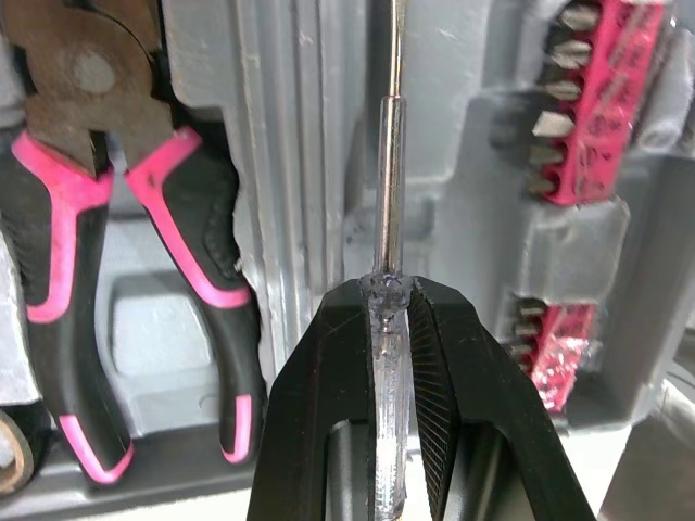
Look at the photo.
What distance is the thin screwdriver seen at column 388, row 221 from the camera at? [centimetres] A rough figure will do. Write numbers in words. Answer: ten centimetres
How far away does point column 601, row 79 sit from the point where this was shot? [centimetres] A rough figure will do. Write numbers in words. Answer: ten centimetres
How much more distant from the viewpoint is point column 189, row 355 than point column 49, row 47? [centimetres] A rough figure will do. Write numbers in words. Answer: four centimetres
